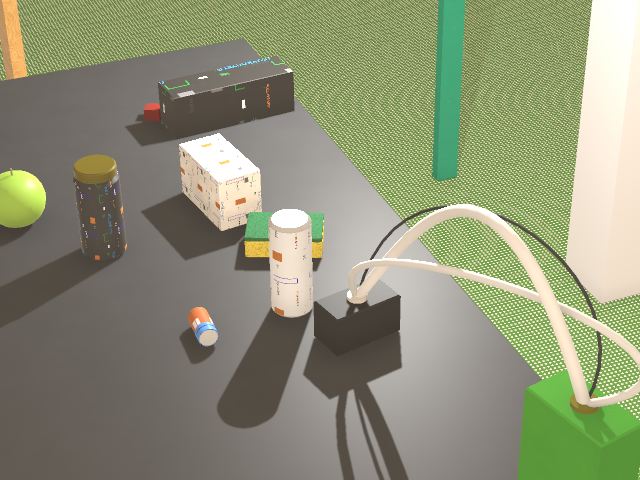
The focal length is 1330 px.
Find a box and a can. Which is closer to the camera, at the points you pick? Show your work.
Box: at (226, 97), depth ≈ 209.7 cm
Can: at (291, 263), depth ≈ 163.7 cm
Depths: 163.7 < 209.7
Closer to the camera: can
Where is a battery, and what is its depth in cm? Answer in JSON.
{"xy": [203, 326], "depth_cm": 163.1}
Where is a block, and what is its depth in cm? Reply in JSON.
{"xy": [152, 112], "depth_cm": 213.9}
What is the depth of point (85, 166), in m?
1.746
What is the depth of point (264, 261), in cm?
179.7
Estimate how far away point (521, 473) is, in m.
1.384
